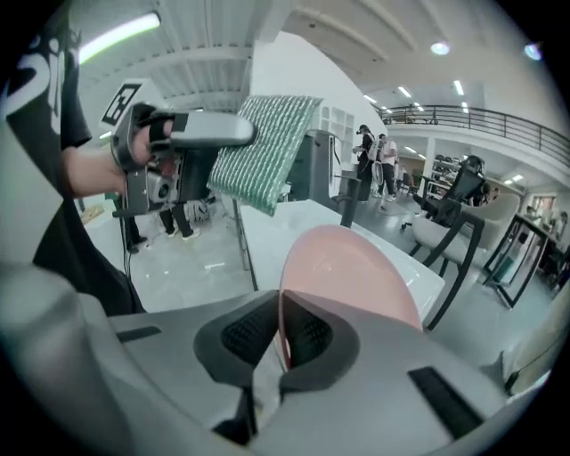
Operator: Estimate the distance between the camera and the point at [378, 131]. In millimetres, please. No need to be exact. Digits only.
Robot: 2707
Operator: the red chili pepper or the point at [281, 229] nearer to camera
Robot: not in frame
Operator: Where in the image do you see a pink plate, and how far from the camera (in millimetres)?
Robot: [352, 272], 155 mm
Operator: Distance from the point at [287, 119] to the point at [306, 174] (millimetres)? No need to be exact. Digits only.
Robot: 1358
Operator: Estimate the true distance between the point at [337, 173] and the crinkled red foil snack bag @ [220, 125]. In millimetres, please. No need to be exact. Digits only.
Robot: can't see any crinkled red foil snack bag
